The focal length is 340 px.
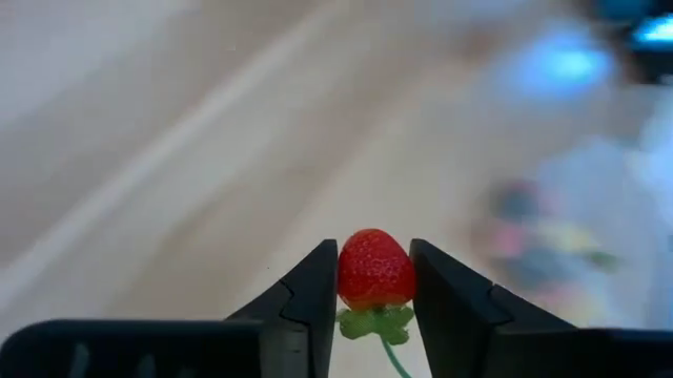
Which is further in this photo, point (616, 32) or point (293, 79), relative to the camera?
point (616, 32)

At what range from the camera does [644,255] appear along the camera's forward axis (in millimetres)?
449

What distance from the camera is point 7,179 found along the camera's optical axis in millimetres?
153

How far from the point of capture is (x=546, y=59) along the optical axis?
390 mm

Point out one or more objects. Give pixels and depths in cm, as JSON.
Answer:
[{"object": "green stalk", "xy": [391, 323], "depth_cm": 9.7}]

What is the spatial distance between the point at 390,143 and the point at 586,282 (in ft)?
0.97

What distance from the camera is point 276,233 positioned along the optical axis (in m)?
0.21

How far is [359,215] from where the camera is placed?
0.24 meters

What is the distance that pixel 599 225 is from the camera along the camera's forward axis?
0.40m

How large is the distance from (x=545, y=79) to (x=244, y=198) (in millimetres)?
366

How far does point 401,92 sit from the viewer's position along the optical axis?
0.28 metres

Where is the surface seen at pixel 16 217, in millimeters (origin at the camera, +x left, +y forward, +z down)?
(146, 153, 12)

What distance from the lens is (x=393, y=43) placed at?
27.7 centimetres

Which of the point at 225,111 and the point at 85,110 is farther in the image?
the point at 225,111

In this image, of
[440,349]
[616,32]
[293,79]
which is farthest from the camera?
[616,32]

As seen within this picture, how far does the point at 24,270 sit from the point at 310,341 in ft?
0.53

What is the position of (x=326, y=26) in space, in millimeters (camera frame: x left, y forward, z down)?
(10, 247, -121)

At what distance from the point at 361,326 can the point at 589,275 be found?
0.40 m
